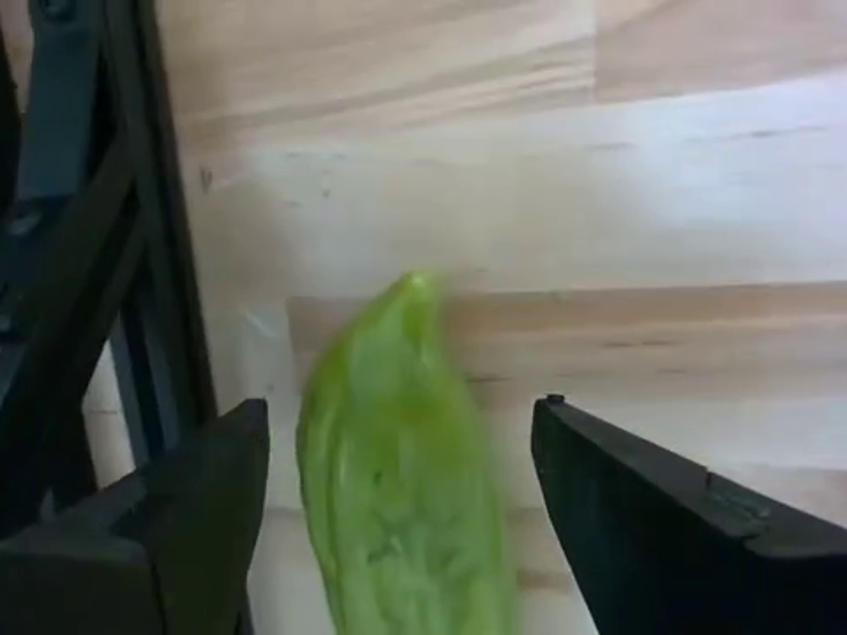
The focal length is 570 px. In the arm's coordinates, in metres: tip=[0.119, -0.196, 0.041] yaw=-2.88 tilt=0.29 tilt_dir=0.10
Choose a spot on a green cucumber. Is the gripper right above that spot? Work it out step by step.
Green cucumber: at (403, 468)
Going straight down, the gripper lands at: (422, 382)
Gap right in the image ≈ -0.003 m
Gap up in the image ≈ -0.019 m
Image right, in the arm's axes = (cos(yaw), sin(yaw)) = (cos(-2.88), sin(-2.88)) = (-0.966, -0.259)
Image up, in the arm's axes = (-sin(yaw), cos(yaw)) = (0.259, -0.966)
Move = gap right × image right + gap up × image up = -0.003 × (-0.966, -0.259) + (-0.019) × (0.259, -0.966) = (-0.002, 0.019) m
New position = tip + move = (0.119, -0.196) + (-0.002, 0.019) = (0.117, -0.177) m
Distance to move = √((-0.002)² + 0.019²) = 0.019 m
Lined up (within 0.02 m)? 0.019 < 0.02, so yes
